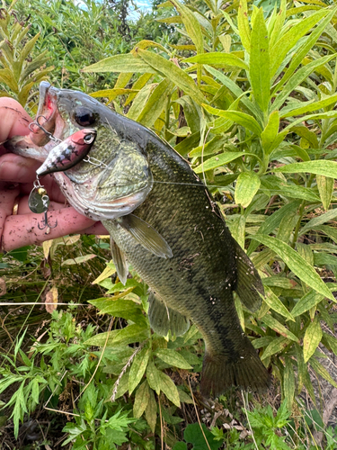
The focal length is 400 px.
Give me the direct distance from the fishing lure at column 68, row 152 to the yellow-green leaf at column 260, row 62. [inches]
It's about 4.9 inches.
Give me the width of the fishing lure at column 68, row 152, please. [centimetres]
1.5 centimetres or so.
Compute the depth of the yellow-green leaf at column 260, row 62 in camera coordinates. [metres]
0.239 metres or so.
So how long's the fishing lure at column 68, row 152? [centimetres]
close to 4.3 centimetres
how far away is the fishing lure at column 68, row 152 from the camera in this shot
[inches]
Estimated at 9.3 inches.
